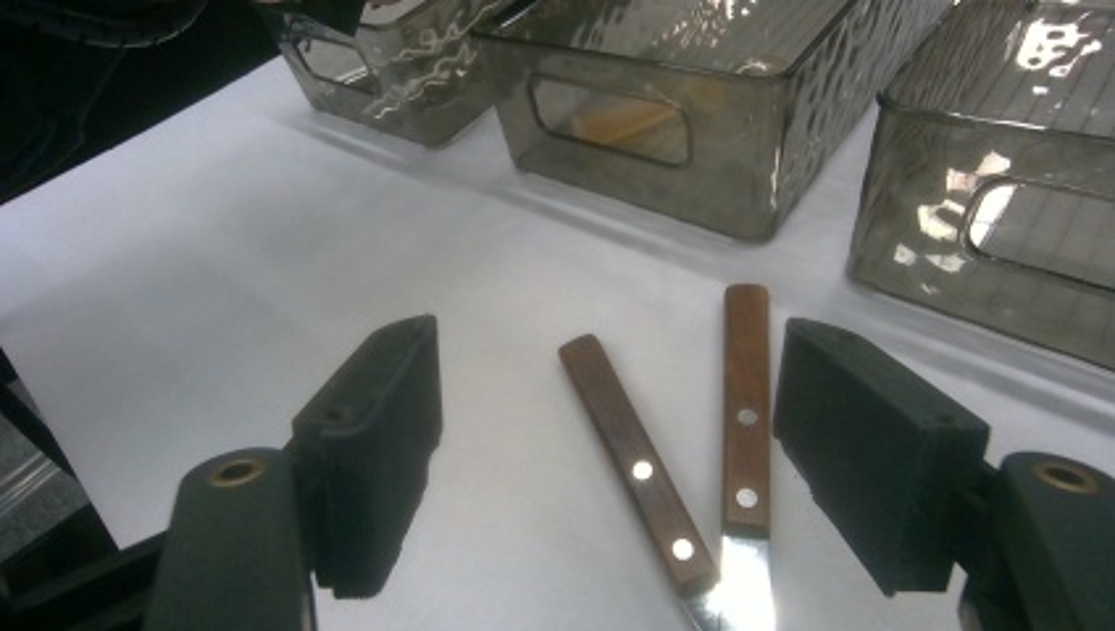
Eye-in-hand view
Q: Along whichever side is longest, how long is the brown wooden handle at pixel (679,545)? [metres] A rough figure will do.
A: The real-world length of the brown wooden handle at pixel (679,545) comes to approximately 0.09 metres.
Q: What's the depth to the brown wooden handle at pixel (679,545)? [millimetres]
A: The distance between the lens and the brown wooden handle at pixel (679,545) is 162 millimetres.
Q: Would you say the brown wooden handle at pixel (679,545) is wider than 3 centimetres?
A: no
